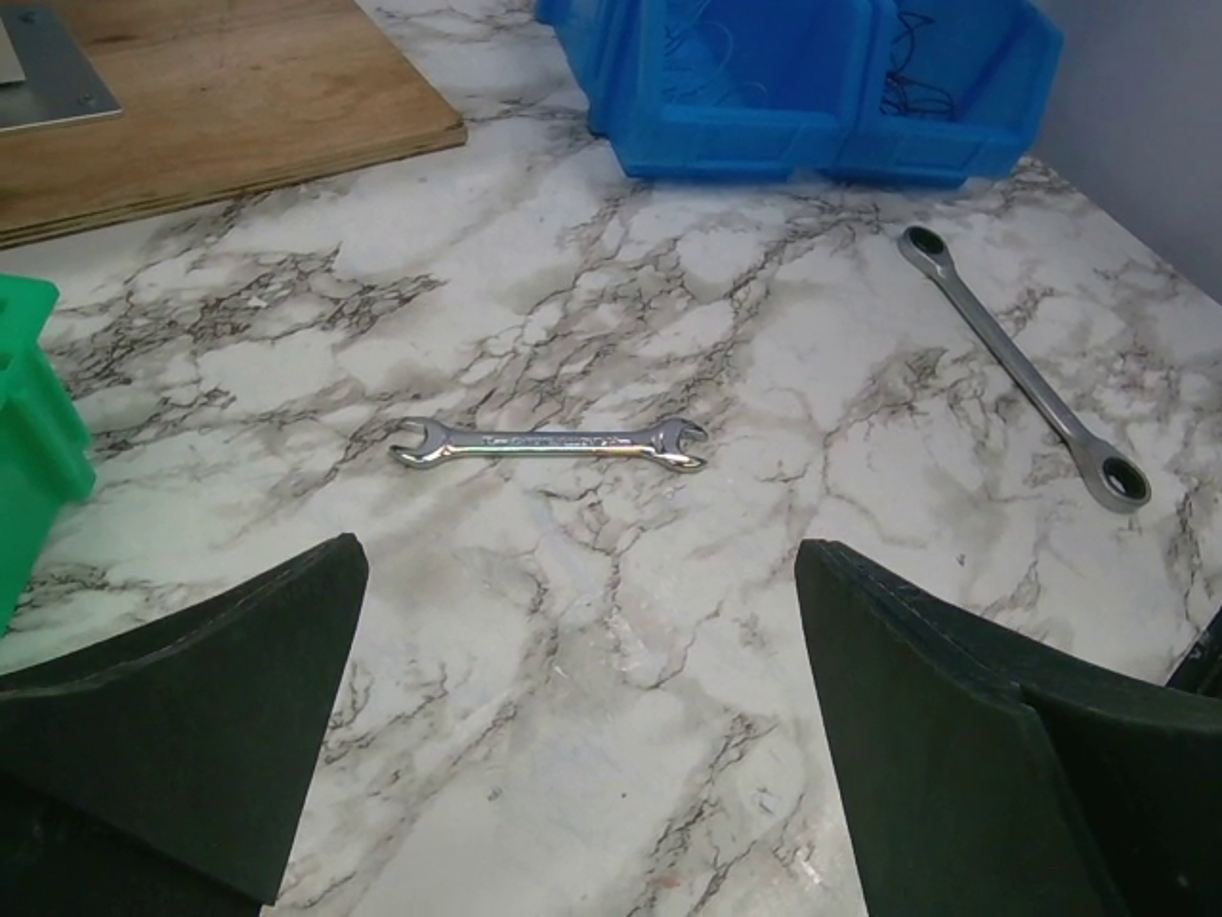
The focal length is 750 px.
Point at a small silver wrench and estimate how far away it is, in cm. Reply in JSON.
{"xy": [1114, 478], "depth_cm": 44.1}
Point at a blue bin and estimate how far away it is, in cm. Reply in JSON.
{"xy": [961, 71], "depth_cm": 57.6}
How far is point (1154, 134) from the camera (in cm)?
59.7
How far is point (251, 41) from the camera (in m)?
0.437
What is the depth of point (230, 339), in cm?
33.9
